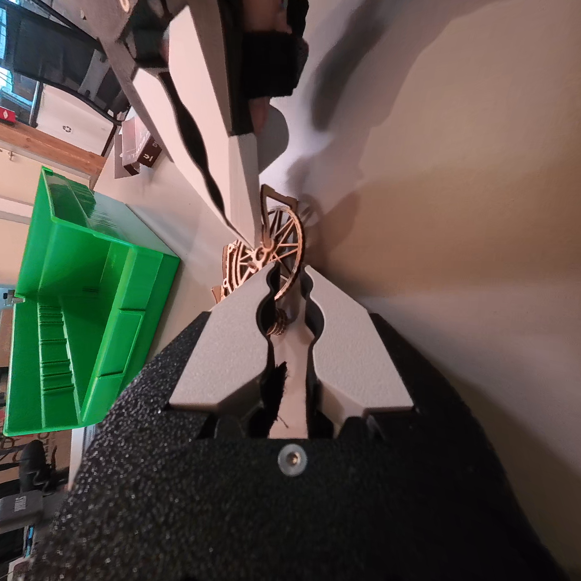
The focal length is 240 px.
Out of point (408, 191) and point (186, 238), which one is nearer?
point (408, 191)

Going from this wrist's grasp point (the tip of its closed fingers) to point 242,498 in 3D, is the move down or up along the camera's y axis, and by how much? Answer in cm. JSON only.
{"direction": "down", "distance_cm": 5.3}

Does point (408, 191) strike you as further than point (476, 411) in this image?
Yes

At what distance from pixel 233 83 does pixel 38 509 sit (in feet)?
1.77

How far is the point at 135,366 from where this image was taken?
0.28 m

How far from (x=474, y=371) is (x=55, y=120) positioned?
4.92 m

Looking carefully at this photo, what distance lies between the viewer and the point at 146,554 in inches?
1.52

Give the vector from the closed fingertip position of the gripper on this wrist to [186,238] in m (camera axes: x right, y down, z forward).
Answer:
(-0.113, -0.041, 0.111)

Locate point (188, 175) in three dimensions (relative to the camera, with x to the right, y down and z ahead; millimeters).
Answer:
(-59, -67, 142)

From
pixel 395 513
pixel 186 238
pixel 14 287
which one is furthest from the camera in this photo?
pixel 14 287

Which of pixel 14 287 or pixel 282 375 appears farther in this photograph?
pixel 14 287

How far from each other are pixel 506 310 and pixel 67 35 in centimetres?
214.1

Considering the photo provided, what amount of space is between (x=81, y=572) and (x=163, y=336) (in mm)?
258

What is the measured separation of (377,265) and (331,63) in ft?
0.47

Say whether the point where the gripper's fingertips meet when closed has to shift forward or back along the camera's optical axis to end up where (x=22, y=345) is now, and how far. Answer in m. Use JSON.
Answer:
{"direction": "forward", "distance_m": 0.158}

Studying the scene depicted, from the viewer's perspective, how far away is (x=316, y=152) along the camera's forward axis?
161 mm

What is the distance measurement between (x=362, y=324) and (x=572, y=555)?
93 millimetres

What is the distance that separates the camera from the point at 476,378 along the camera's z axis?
95mm

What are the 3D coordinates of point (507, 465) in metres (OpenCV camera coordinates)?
(0.077, 0.062, 0.087)

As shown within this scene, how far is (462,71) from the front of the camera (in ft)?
0.36

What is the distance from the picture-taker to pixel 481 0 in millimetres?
110

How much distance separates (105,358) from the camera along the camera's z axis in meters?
0.24

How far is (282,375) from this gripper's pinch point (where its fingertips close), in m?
0.07

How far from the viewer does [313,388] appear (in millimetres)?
77

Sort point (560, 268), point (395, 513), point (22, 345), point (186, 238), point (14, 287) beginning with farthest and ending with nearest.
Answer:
point (14, 287)
point (22, 345)
point (186, 238)
point (560, 268)
point (395, 513)

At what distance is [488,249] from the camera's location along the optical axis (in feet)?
0.32

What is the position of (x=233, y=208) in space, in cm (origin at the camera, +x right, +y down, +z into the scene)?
(-3.1, -4.5, 13.3)
